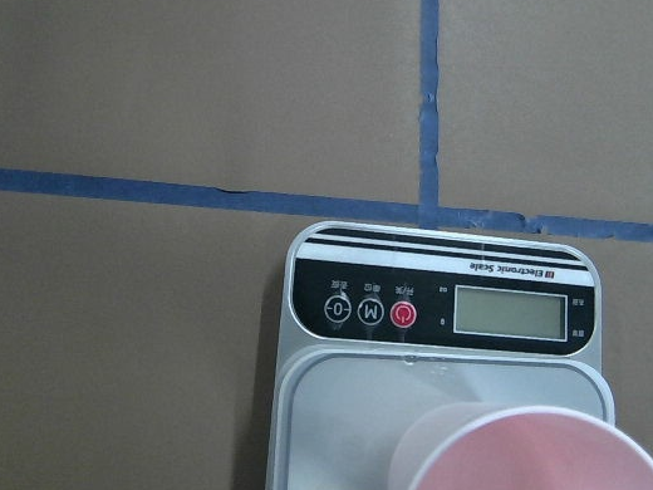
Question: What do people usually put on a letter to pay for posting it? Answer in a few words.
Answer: A postage stamp

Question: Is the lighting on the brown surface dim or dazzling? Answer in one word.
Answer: Dim

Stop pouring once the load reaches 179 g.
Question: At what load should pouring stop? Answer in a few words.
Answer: At 179 g

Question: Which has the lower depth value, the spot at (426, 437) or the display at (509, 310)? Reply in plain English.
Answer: That's the spot at (426, 437).

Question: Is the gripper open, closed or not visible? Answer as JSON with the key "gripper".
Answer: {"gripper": "not visible"}

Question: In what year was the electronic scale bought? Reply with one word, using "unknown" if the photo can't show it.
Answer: Unknown

